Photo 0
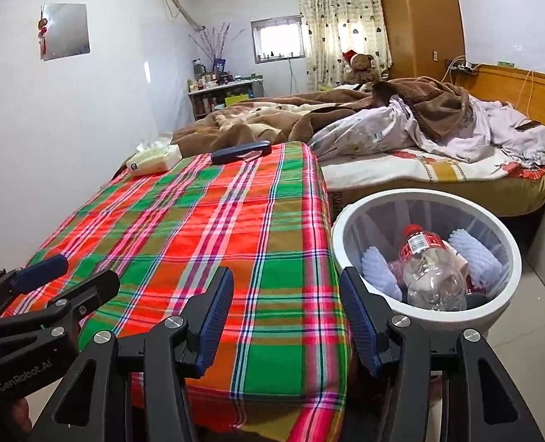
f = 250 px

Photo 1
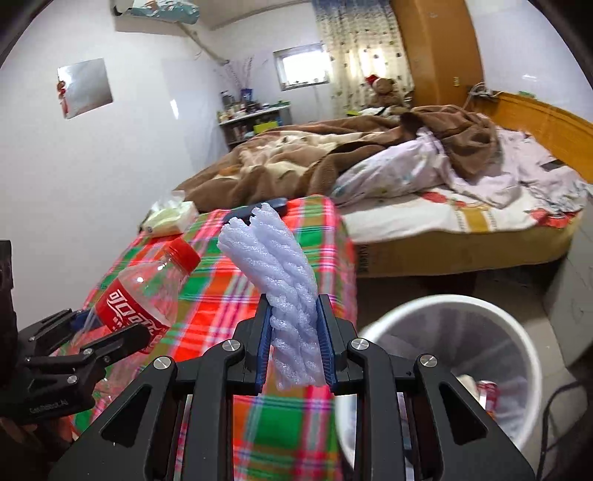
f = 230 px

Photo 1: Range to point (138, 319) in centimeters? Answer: 12 cm
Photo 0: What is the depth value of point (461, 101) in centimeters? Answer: 79 cm
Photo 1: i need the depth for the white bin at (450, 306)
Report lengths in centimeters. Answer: 22 cm
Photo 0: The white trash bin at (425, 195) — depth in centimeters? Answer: 33 cm
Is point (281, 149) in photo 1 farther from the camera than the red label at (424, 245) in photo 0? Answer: yes
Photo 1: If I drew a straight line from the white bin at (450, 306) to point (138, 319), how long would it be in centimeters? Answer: 31 cm
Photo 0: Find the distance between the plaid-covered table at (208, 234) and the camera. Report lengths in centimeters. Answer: 34 cm
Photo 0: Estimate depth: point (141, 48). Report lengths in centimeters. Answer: 148 cm
